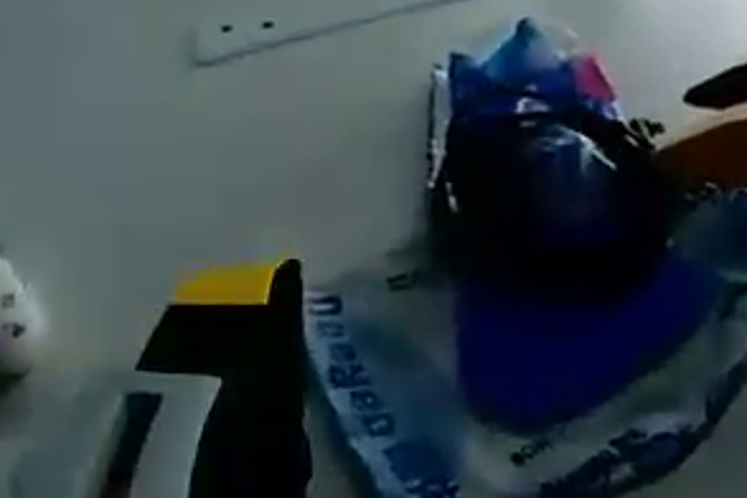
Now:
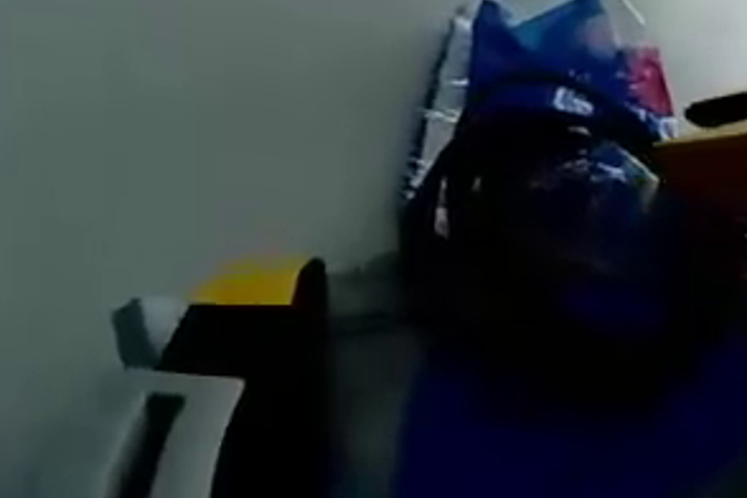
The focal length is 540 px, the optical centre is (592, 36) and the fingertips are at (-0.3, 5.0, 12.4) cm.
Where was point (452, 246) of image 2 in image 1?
[464, 217]
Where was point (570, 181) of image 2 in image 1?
[530, 157]
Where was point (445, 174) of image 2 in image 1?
[447, 179]
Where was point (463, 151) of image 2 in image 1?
[453, 159]
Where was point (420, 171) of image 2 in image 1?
[433, 180]
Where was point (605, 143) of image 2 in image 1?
[552, 126]
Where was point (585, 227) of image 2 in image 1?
[552, 183]
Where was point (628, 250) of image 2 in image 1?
[590, 191]
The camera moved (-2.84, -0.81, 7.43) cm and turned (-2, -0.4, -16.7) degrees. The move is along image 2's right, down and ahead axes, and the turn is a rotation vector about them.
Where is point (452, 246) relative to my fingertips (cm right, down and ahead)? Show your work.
Same point in image 1: (464, 217)
Lens distortion: significant, but it mostly cancels in the depth
With the camera's turn undone = (464, 217) rotated by (2, 0.4, 16.7) degrees = (426, 153)
Parallax in y = 153 - 246 = -93 px
Pixels from centre = 153 - 36 = 117 px
Depth = (focal length * move down - pixels from centre * move ahead) / parallax = (540 * (-0.81) - 117 * 7.43) / (-93) = (-437.4 - 869.31) / (-93) = -1306.71 / (-93) = 14.1 cm
Right of the camera: about -4.0 cm
Down from the camera: about 6.0 cm
Offset = (right, down, depth) - fingertips = (-4.0, 6.0, 14.1) - (-0.3, 5.0, 12.4) = (-3.7, 1.0, 1.7) cm
Between the fingers? no
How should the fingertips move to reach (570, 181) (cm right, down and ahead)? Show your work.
Same point in image 1: (530, 157)
Lens distortion: small
With the camera's turn undone = (530, 157) rotated by (2, 0.4, 16.7) degrees = (505, 115)
Parallax in y = 115 - 181 = -66 px
Pixels from centre = 115 - 36 = 79 px
Depth = (focal length * move down - pixels from centre * move ahead) / parallax = (540 * (-0.81) - 79 * 7.43) / (-66) = (-437.4 - 586.97) / (-66) = -1024.37 / (-66) = 15.5 cm
Right of the camera = (x - centre x) * depth / focal length = (570 - 592) * 15.5 / 540 = -0.6 cm
Down from the camera = (y - centre y) * depth / focal length = (181 - 36) * 15.5 / 540 = 4.2 cm
Offset = (right, down, depth) - fingertips = (-0.6, 4.2, 15.5) - (-0.3, 5.0, 12.4) = (-0.3, -0.8, 3.1) cm
Between the fingers? no
